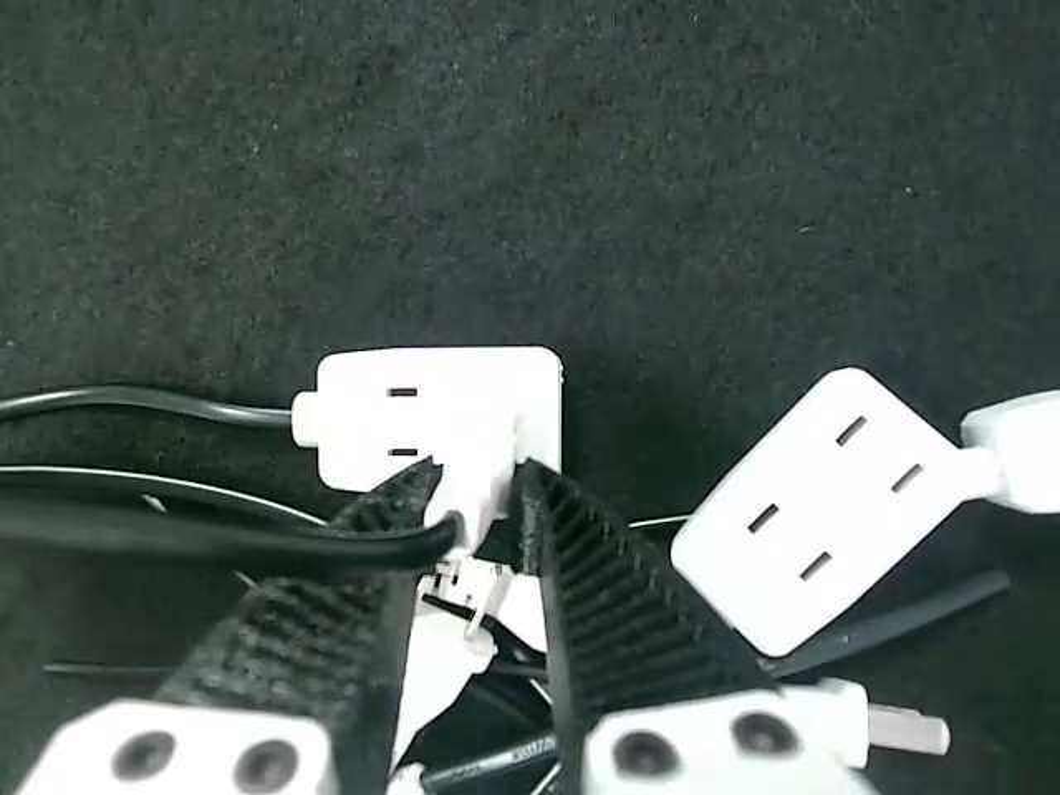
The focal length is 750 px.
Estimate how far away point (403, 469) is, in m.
0.125
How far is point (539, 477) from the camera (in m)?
0.126
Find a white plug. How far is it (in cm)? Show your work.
Pixel: (476, 409)
Opposite edges: (319, 452), (559, 449)
Span in the image = sqrt((559 - 319)^2 + (452 - 449)^2) = 240 px
True span: about 4.5 cm
Depth = focal length * true span / span in the image = 750 * 4.5 / 240 = 14.1 cm
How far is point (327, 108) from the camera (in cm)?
16.6
